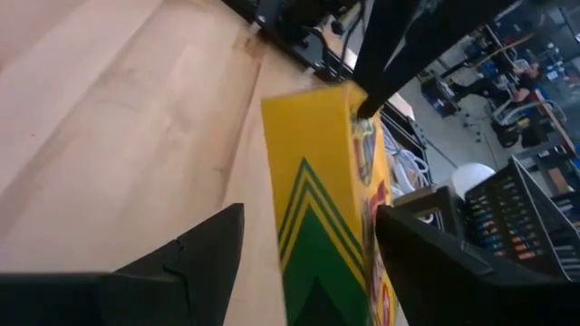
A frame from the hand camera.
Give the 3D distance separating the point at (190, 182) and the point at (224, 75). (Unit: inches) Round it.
6 in

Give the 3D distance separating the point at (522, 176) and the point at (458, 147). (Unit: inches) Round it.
164 in

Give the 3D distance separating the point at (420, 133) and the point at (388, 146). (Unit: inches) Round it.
7 in

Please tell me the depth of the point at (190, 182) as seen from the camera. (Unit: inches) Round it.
10 in

